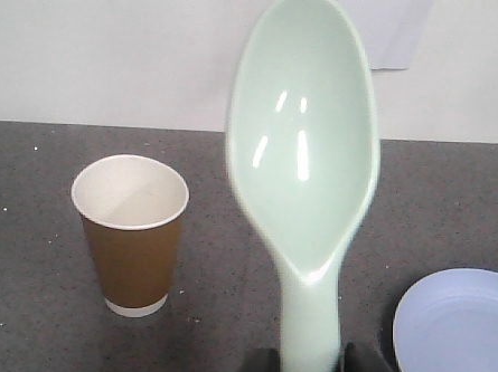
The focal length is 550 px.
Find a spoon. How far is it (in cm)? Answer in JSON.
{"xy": [301, 140], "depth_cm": 13.7}
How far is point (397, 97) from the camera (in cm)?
76.3
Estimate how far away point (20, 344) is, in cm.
47.1
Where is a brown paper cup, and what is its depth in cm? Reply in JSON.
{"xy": [130, 198], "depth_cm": 49.1}
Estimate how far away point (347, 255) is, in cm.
62.1
